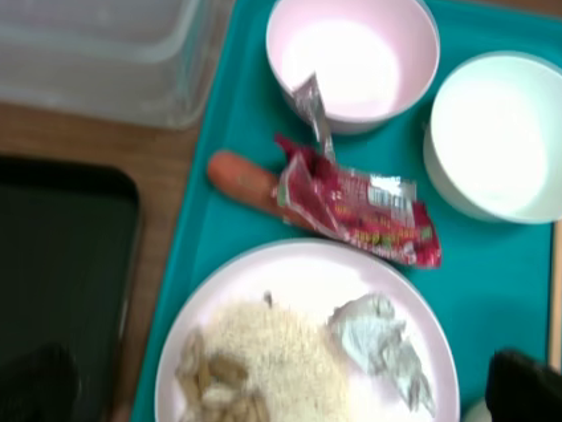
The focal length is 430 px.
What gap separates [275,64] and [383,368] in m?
0.207

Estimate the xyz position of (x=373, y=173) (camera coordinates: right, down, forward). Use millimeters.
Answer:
(69, -28, 321)

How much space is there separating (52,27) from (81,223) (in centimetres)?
15.9

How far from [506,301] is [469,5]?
9.20 inches

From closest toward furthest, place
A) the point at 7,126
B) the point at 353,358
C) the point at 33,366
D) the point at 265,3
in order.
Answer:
the point at 33,366
the point at 353,358
the point at 7,126
the point at 265,3

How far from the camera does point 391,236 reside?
0.913 ft

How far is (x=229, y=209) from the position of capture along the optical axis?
311 mm

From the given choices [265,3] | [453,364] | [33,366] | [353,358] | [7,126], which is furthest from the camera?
[265,3]

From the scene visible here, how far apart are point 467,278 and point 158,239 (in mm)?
223

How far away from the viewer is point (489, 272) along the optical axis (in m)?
0.309

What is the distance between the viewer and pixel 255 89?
334 mm

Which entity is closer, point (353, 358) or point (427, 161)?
point (353, 358)

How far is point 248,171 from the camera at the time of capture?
28.9 centimetres

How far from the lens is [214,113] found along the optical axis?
31.5cm

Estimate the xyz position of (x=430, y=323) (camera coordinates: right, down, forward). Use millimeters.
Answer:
(97, 73, 278)

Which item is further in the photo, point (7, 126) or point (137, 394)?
point (7, 126)

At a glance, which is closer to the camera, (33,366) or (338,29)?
(33,366)

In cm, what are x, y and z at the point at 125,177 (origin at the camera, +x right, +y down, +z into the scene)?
(-10.1, -2.2, 28.0)

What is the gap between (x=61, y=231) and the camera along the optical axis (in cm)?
29.9

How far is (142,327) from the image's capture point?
0.292 m

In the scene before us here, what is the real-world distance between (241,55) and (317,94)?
0.313 ft

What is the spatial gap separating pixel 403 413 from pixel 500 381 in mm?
213

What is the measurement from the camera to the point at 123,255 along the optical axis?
0.296 metres
